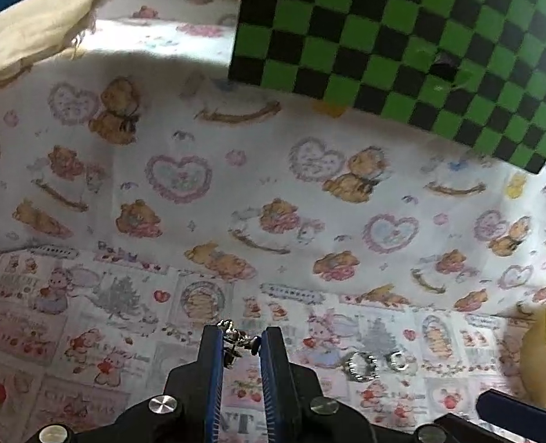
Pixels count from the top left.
1. Let me know the depth of point column 47, row 394. (in inches)
Approx. 5.7 in.
2. Can you tell me which is farther away, point column 281, row 25 or point column 62, row 101?
Point column 62, row 101.
3. How far off is point column 416, row 434 from whoever took this picture? (in inches)
Approx. 2.6 in.
4. Please tell me the depth of point column 496, row 89 as seen from the camera. (in inches)
Approx. 5.1 in.
5. For this image, determine the depth of point column 361, row 31. (in inches)
Approx. 4.8 in.
6. Depth of point column 321, row 414 from the viewer? (in inches)
Approx. 2.9 in.
7. Tell me the distance between point column 361, row 31 and point column 281, row 25. (in inches)
Approx. 1.2 in.
